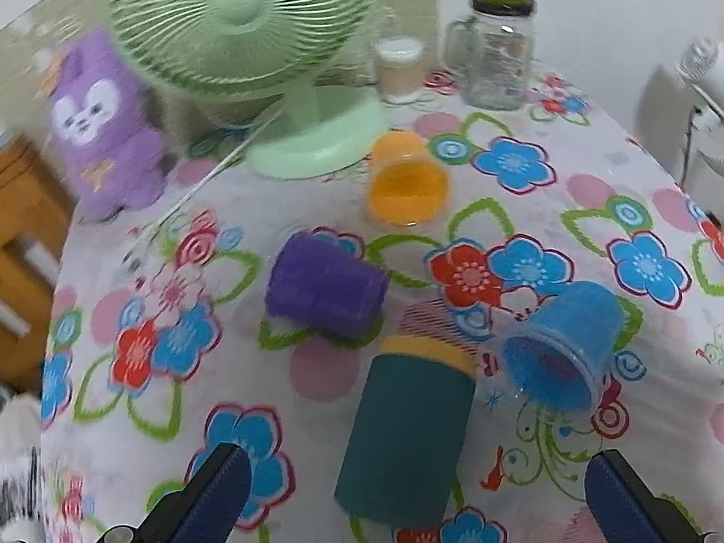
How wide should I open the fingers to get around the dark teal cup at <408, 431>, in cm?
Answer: about 6.6 cm
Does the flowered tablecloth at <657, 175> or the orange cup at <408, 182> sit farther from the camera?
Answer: the flowered tablecloth
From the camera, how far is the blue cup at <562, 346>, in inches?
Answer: about 9.1 in
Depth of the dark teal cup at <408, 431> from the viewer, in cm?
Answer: about 23.6 cm
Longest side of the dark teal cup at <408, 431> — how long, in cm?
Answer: about 10.1 cm
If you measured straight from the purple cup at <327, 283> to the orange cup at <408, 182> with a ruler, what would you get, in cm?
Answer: about 13.0 cm
